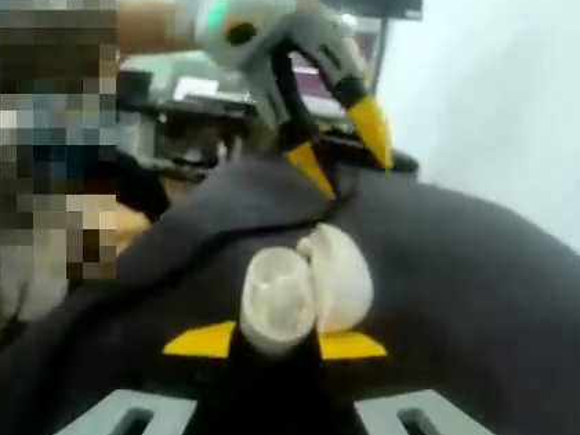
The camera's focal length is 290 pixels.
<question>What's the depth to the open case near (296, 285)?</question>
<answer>112 mm</answer>
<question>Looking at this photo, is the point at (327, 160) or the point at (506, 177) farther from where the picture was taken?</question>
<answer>the point at (506, 177)</answer>
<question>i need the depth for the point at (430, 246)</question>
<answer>275 mm</answer>
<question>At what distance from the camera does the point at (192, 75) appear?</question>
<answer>2235 mm</answer>
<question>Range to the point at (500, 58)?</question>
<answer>659 mm</answer>
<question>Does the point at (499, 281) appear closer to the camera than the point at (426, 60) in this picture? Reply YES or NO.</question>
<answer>YES</answer>
